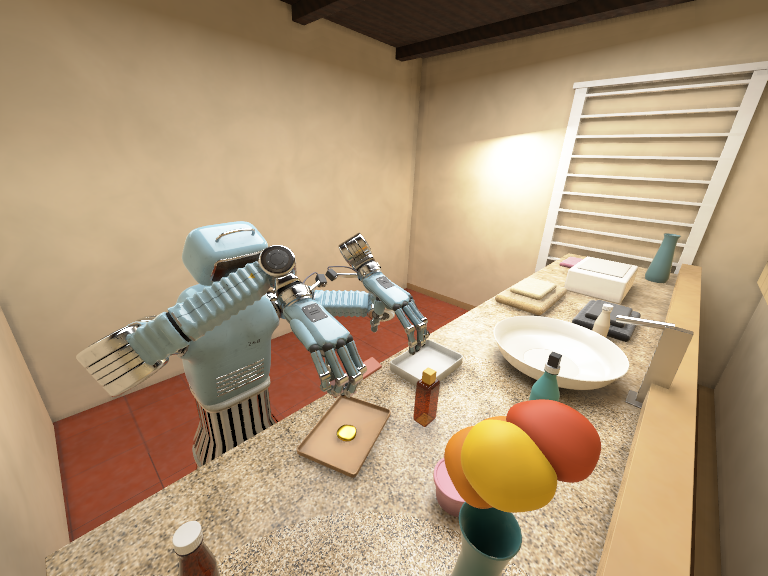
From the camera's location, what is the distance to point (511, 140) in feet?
9.413

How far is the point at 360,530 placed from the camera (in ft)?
2.006

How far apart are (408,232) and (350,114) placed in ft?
4.900

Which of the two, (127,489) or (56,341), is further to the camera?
(56,341)

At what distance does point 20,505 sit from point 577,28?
12.651 feet

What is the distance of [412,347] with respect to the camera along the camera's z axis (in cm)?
73.2

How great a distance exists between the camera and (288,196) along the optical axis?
2.617 m

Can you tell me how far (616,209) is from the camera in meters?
2.470

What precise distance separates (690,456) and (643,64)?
263.2 centimetres

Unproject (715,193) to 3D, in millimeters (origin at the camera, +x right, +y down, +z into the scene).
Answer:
(2133, -608, 2057)

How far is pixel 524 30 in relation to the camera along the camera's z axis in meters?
2.258

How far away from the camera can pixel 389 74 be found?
3015mm

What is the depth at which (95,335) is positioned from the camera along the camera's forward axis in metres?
1.951

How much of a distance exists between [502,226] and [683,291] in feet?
5.305

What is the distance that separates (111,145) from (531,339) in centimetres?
236.6

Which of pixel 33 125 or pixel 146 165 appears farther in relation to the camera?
pixel 146 165

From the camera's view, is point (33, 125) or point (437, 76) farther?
point (437, 76)

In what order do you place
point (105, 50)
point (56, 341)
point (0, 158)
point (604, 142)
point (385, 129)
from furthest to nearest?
point (385, 129) > point (604, 142) > point (56, 341) > point (105, 50) > point (0, 158)

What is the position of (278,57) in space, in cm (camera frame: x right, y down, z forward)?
(-74.7, -163.2, 226.4)

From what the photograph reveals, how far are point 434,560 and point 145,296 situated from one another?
227.6 centimetres

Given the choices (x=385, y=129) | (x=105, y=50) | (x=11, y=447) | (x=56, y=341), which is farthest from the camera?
(x=385, y=129)

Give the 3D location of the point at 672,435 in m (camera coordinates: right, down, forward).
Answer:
(0.684, 0.349, 0.758)

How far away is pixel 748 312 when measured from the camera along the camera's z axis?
212.0cm
